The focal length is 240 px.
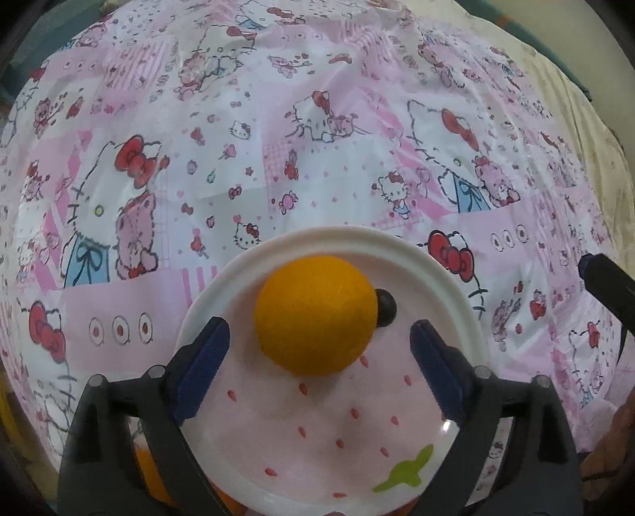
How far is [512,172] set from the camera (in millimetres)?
198

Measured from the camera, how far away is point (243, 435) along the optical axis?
11.5 cm

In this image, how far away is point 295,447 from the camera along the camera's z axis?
0.397ft

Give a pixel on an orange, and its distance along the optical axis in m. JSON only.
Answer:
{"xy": [315, 315], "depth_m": 0.104}

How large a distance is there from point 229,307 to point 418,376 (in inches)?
5.29

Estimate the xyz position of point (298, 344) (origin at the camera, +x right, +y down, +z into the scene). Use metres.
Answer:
(-0.010, 0.041, 0.107)

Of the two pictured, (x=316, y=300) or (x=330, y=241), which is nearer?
(x=316, y=300)

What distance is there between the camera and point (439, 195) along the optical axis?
0.183m

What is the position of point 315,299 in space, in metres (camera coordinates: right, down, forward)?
(-0.002, 0.019, 0.105)

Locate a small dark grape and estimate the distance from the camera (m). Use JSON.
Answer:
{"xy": [385, 306], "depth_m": 0.148}

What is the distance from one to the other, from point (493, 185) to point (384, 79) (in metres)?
0.171

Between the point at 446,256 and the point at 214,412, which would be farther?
the point at 446,256

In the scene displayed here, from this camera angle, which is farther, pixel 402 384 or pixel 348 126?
pixel 348 126

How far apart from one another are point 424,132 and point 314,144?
0.385 ft

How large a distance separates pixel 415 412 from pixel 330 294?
0.391 feet

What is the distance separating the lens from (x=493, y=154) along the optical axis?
8.25 inches

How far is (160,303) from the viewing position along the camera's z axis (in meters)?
0.125

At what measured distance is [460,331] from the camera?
0.144 meters

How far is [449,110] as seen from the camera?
0.218 meters
